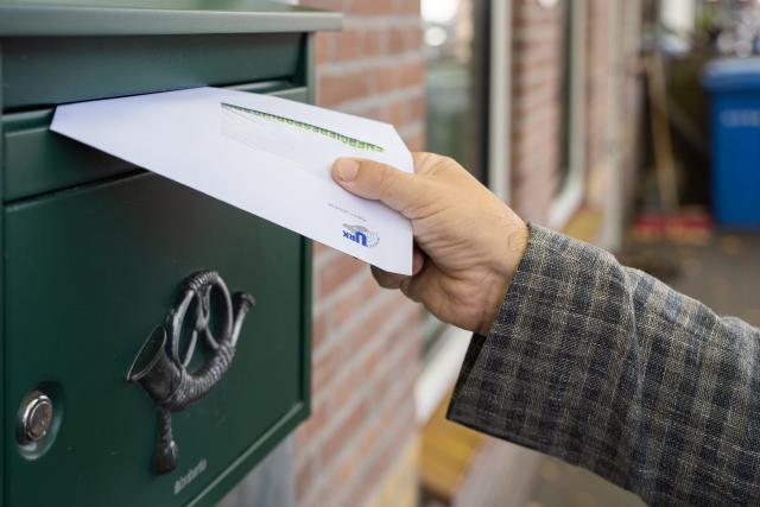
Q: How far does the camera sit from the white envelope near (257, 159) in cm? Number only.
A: 69.6
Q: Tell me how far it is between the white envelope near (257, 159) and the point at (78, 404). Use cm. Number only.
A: 13.9
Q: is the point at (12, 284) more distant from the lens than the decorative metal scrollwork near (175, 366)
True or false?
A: False
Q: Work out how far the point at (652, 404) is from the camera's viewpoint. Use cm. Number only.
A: 86.7
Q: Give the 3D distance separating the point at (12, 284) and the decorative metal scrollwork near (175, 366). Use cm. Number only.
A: 11.8
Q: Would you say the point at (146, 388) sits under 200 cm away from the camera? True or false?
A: True
